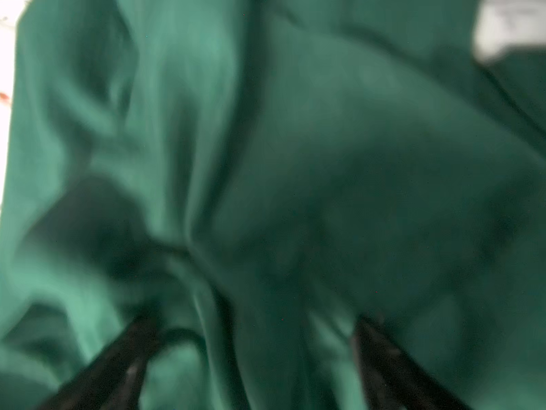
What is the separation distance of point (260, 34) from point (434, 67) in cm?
6.1

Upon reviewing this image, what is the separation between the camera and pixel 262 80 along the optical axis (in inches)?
3.23

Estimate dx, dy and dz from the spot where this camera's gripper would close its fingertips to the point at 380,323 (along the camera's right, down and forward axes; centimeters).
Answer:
(4.9, -0.7, -0.4)

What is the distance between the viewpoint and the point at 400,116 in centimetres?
8.6

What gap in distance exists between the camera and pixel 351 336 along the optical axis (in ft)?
0.301

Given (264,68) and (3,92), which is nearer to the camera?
(264,68)

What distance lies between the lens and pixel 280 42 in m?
0.083

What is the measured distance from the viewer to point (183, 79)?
0.262 ft

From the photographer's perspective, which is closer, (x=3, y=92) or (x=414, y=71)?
(x=414, y=71)

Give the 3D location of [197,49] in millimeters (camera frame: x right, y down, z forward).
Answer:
(-26, -50, 77)

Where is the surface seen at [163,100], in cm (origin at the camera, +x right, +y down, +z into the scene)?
(-4.0, -3.6, 8.1)

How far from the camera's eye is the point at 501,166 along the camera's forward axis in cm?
8.5

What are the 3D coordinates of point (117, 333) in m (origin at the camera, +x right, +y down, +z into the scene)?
(-0.059, 0.046, 0.084)

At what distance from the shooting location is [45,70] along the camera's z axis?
0.271 ft

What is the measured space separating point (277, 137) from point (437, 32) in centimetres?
6.3

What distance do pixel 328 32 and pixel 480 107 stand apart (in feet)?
0.189

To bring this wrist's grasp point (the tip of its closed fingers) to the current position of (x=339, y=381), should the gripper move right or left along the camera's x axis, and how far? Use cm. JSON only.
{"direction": "right", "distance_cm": 3.4}

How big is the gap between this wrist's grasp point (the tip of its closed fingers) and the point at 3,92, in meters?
0.165

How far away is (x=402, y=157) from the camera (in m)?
0.088

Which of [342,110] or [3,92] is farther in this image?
[3,92]

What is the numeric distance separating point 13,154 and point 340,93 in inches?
5.85

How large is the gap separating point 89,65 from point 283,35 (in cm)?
7.6

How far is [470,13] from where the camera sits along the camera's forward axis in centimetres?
8.2
